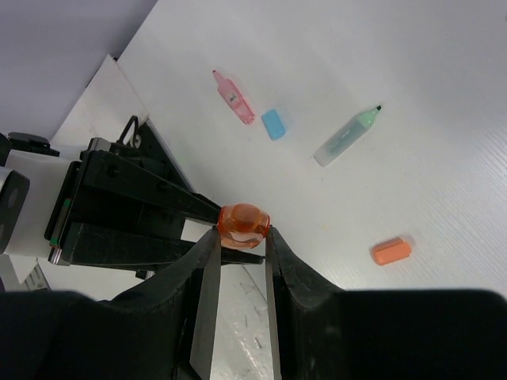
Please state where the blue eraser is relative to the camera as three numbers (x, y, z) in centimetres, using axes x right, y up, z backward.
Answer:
(2.7, 9.8, -44.9)
